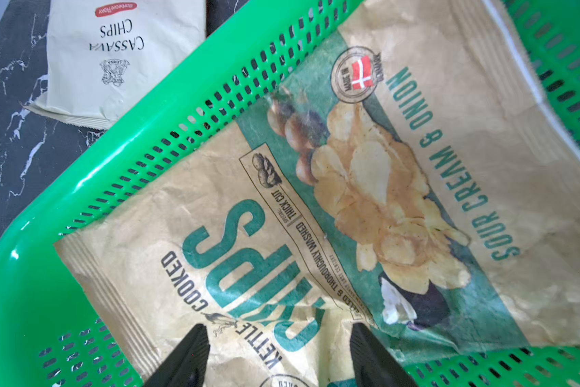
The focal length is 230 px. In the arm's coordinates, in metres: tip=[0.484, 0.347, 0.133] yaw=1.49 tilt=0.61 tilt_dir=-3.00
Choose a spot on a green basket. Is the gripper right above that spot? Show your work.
Green basket: pixel (52, 355)
Going straight down, the gripper lands at: (294, 297)
Offset right in the image ≈ -0.167 m
Offset up in the image ≈ -0.040 m
Image right, in the arm's axes = (cos(yaw), sin(yaw)) = (cos(1.49), sin(1.49)) = (0.081, 0.997)
Image up, in the arm's axes = (-sin(yaw), cos(yaw)) = (-0.997, 0.081)
Move = offset right × image right + offset up × image up = -0.167 × (0.081, 0.997) + (-0.040) × (-0.997, 0.081) = (0.026, -0.170) m
Target = tip + move = (0.484, 0.347) + (0.026, -0.170) = (0.510, 0.177) m
Distance to move = √(0.026² + (-0.170)²) = 0.172 m
Lined up (within 0.02 m)? 0.172 ≥ 0.02, so no
